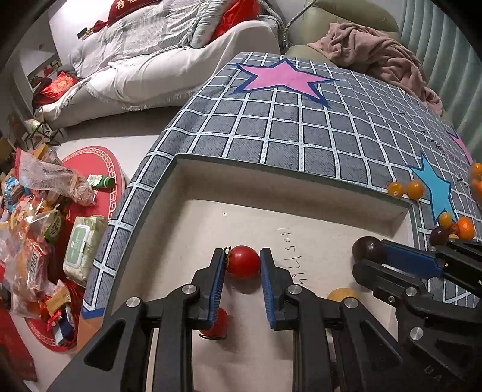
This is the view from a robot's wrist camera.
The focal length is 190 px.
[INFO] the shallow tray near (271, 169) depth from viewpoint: 0.13 m
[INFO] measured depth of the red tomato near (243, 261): 0.11 m
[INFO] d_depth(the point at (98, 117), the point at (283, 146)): 0.89 m
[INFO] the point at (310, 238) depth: 0.14 m
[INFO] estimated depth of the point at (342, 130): 0.21 m
